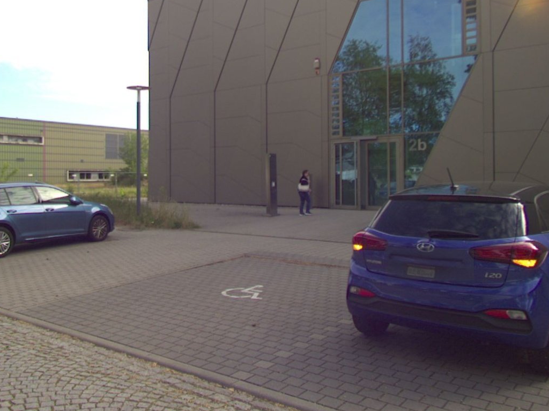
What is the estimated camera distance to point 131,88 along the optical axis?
15914 millimetres

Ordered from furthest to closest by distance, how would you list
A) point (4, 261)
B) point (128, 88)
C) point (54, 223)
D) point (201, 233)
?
point (128, 88)
point (201, 233)
point (54, 223)
point (4, 261)

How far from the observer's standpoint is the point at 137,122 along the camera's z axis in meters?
16.0

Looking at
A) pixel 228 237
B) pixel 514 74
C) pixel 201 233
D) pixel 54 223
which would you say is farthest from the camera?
pixel 514 74

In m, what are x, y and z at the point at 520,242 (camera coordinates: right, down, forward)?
(1.86, 0.26, 4.48)

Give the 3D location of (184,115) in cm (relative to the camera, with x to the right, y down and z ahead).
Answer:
(-418, -404, 2420)

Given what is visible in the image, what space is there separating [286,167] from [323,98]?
9.67 ft

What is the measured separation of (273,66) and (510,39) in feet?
27.4

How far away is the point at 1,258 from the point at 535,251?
931cm

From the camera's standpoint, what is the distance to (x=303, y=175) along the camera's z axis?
18.0 m

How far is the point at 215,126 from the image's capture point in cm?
2327

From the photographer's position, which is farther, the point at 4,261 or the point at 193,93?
the point at 193,93

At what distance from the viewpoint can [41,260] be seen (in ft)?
31.9

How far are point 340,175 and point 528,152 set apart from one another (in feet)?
19.3

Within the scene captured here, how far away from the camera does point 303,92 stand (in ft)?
68.3

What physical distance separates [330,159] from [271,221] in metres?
4.80

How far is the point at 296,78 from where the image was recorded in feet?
68.7

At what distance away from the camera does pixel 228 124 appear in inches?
902

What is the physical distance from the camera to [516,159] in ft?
56.3

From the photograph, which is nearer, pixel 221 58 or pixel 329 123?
pixel 329 123

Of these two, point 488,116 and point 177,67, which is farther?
point 177,67

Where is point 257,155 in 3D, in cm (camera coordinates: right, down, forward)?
(-73, -200, 2209)

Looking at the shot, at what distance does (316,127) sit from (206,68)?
245 inches
